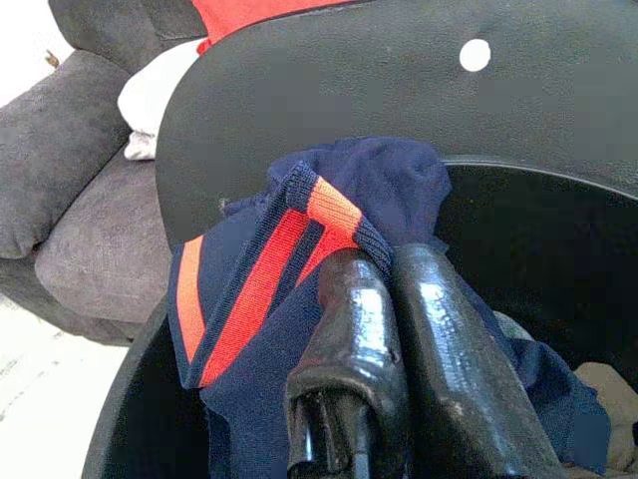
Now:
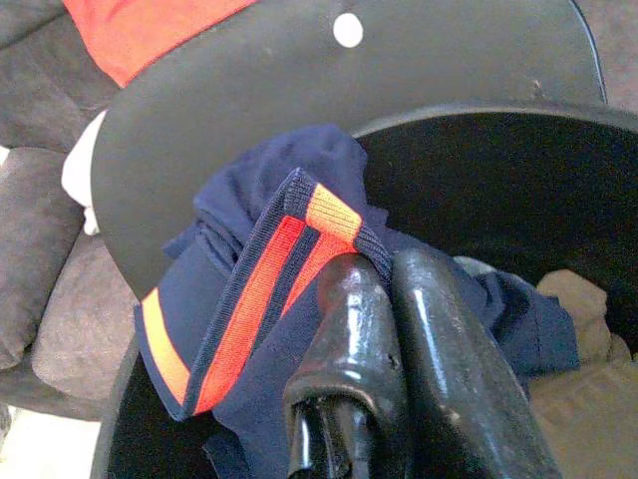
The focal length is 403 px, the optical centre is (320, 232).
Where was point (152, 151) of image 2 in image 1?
[235, 106]
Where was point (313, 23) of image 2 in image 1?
[442, 35]
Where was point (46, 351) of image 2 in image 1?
[52, 255]
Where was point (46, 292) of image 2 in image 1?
[69, 199]
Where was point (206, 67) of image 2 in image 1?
[320, 43]
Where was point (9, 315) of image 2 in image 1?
[29, 210]
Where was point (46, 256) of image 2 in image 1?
[80, 165]
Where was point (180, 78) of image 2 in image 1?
[290, 45]
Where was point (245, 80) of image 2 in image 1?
[354, 69]
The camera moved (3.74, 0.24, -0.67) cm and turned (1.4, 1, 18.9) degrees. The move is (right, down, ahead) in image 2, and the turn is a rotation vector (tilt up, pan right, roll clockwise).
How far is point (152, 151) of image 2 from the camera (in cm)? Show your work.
Same point in image 1: (235, 106)
Lens distortion: small
With the camera's turn undone = (235, 106) rotated by (-1.4, -1, -18.9) degrees = (194, 151)
Parallax in x = 194 - 152 = 42 px
Pixels from centre = 194 - 320 = -126 px
Depth = (focal length * move right - pixels from centre * move ahead) / parallax = (403 * 3.74 - (-126) * (-0.67)) / 42 = (1507.22 - 84.42) / 42 = 1422.8 / 42 = 33.9 cm
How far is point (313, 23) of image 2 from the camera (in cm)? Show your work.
Same point in image 1: (442, 35)
Lens distortion: small
With the camera's turn undone = (442, 35) rotated by (-1.4, -1, -18.9) degrees = (366, 20)
Parallax in x = 366 - 313 = 53 px
Pixels from centre = 366 - 320 = 46 px
Depth = (focal length * move right - pixels from centre * move ahead) / parallax = (403 * 3.74 - 46 * (-0.67)) / 53 = (1507.22 - (-30.82)) / 53 = 1538.04 / 53 = 29.0 cm
